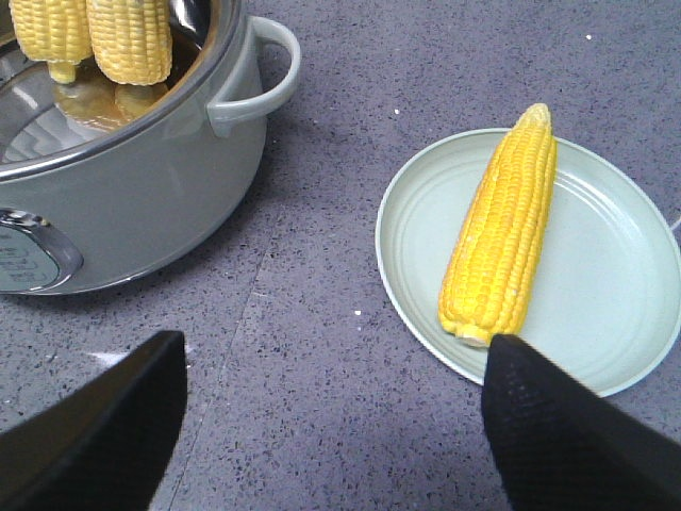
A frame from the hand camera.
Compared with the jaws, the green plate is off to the right.
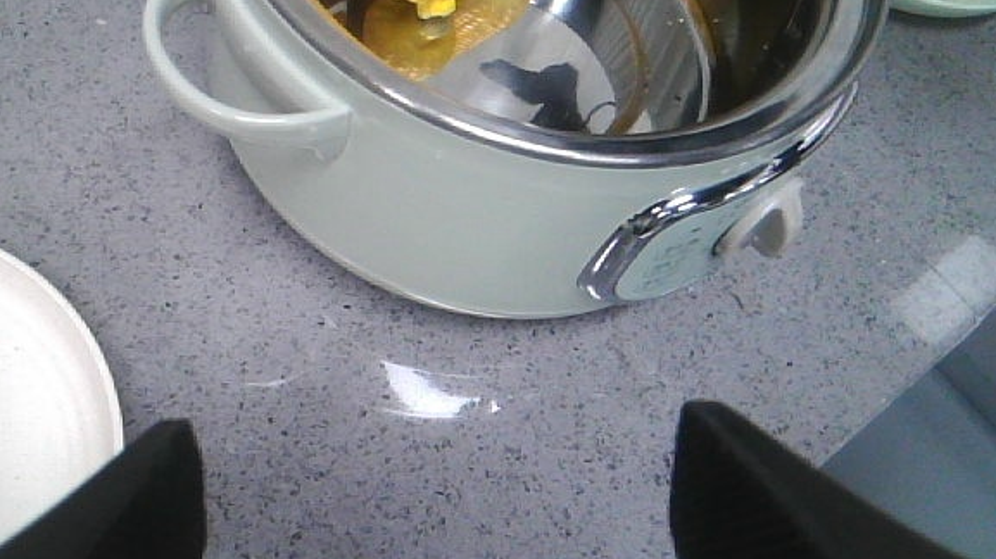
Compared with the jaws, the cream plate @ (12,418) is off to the left.
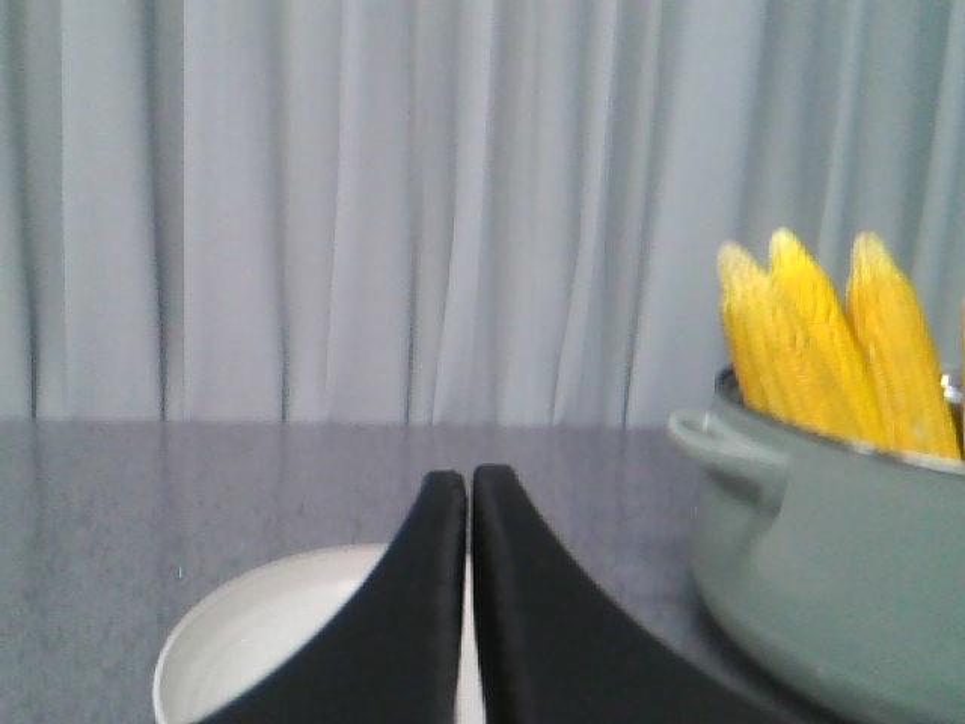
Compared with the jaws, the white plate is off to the left.
